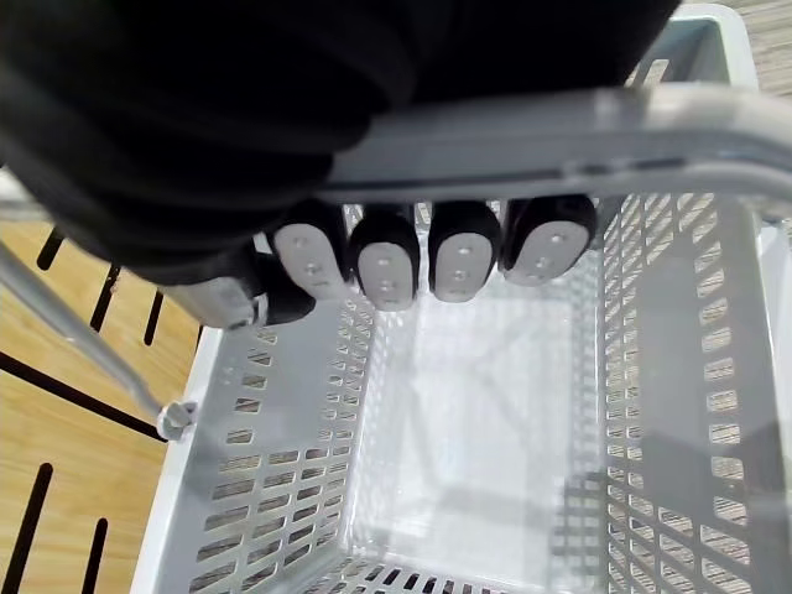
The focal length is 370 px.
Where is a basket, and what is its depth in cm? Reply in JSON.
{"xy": [573, 433], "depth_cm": 31.4}
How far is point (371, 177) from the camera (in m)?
0.065
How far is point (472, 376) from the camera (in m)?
0.347
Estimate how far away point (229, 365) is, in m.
0.199
